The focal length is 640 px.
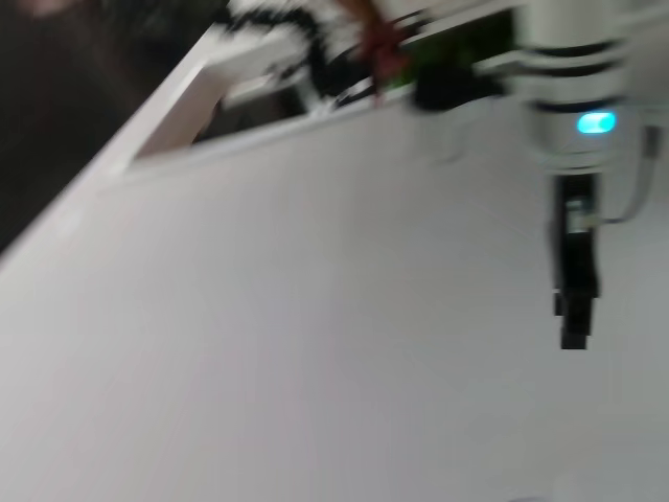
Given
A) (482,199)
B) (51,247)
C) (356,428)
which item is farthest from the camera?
(51,247)

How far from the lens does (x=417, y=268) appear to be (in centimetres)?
50.6

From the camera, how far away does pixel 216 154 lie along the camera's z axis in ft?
2.69

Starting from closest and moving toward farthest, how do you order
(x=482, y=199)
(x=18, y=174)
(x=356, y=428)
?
(x=356, y=428) < (x=482, y=199) < (x=18, y=174)

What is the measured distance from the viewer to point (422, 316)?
460mm

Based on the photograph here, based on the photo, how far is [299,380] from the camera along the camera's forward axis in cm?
45.4

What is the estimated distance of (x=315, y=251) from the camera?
0.57m

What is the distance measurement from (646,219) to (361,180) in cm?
27.5

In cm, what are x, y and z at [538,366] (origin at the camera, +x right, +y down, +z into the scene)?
(12.9, 6.9, 39.2)

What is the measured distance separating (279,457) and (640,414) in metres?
0.21

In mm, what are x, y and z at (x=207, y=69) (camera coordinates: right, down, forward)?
(-207, -319, 1107)

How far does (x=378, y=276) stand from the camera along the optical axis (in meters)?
0.51

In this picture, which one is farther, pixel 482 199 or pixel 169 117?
pixel 169 117

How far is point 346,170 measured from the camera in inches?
26.48

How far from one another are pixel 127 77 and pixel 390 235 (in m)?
2.10

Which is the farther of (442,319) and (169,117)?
(169,117)

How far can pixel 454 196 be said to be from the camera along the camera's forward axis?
0.57m

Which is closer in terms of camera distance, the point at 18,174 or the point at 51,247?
the point at 51,247

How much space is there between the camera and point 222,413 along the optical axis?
45.5 cm

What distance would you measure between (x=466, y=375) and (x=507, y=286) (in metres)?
0.08

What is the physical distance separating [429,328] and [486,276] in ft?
0.20

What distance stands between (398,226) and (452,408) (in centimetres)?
20.7

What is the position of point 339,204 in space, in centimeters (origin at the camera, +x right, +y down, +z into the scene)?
(1.1, -4.9, 62.6)
